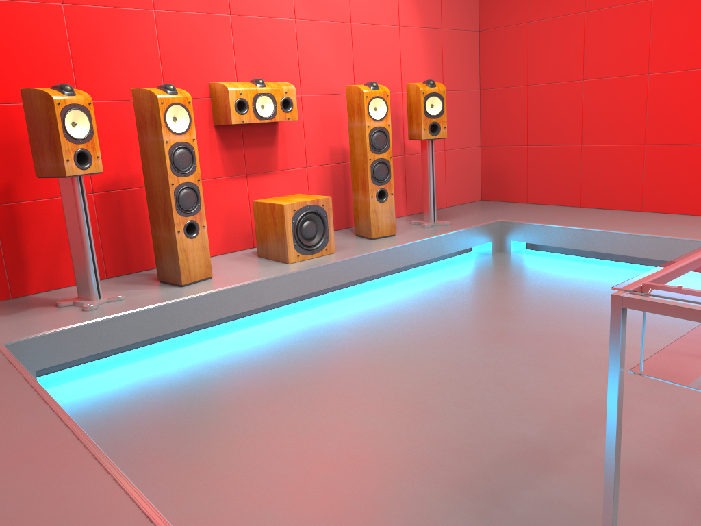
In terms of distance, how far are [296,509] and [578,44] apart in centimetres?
428

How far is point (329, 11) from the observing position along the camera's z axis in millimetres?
4305

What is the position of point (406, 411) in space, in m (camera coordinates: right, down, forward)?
(0.21, 0.55, 2.25)

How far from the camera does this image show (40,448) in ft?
5.41

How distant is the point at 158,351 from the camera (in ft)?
9.97

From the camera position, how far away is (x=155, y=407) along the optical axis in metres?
2.42

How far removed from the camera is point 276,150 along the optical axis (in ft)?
13.7

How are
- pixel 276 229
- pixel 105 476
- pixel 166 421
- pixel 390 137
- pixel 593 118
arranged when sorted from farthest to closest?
pixel 593 118, pixel 390 137, pixel 276 229, pixel 166 421, pixel 105 476

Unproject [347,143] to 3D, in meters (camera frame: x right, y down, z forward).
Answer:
(-0.02, -0.90, 4.57)

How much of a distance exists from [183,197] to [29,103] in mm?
813

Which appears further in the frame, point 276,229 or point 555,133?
point 555,133

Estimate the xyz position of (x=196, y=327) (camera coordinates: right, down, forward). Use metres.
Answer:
(-0.84, 0.35, 3.30)

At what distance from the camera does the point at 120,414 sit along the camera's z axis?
2.38m

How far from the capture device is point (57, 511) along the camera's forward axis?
1366mm

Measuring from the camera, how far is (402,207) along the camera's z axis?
5046mm

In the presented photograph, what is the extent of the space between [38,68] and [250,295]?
63.5 inches

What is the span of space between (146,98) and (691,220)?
3.59m

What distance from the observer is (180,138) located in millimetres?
3140

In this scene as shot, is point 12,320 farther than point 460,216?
No

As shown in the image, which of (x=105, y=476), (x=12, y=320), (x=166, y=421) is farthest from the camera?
(x=12, y=320)

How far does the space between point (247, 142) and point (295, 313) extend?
126 centimetres

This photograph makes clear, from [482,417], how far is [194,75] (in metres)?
2.70
